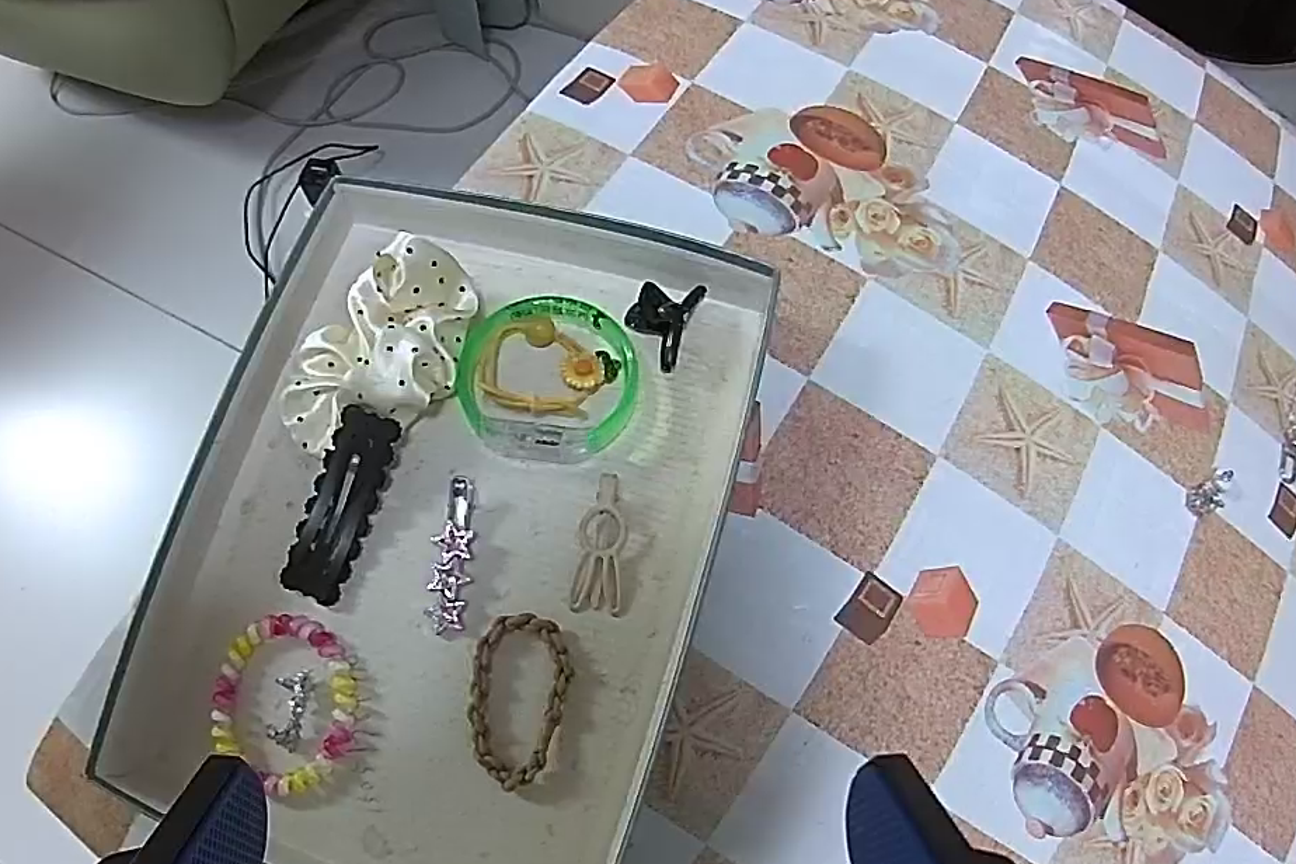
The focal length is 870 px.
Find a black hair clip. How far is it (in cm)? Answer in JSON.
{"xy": [347, 491], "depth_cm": 34.7}
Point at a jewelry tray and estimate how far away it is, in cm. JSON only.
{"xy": [408, 833], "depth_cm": 32.0}
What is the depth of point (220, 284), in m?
1.07
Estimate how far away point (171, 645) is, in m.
0.34
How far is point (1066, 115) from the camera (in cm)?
38.7
